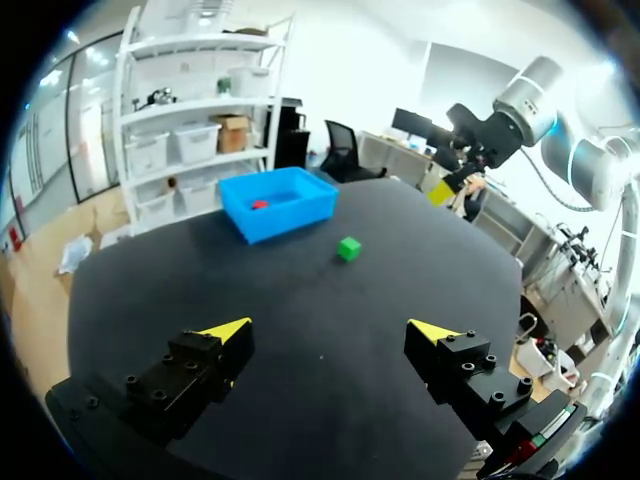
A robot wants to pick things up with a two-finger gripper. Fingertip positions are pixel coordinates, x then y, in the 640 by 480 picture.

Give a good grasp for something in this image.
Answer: [[331, 242], [362, 263]]

